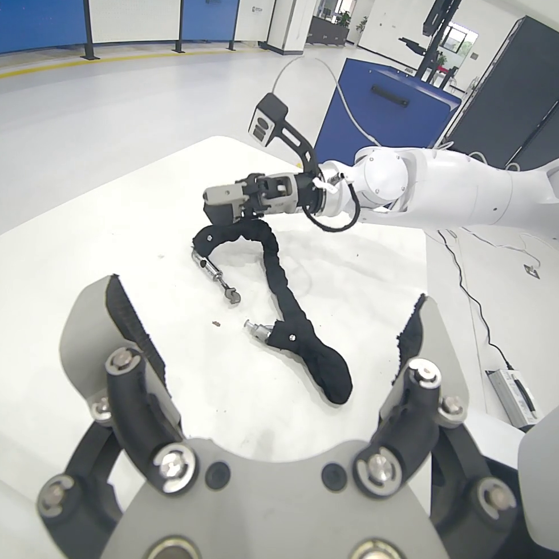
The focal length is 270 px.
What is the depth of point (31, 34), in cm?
200.2
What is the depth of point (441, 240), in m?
2.055
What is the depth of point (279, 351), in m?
0.339
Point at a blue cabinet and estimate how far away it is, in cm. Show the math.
Location: (386, 108)
Edges: (330, 104), (434, 142)
Apparent size = √((434 − 330)² + (142 − 104)²) = 111 px
Real size ≈ 41.2 cm
Distance = focal length × real size ÷ apparent size = 270 × 41.2 ÷ 111 = 100.2 cm
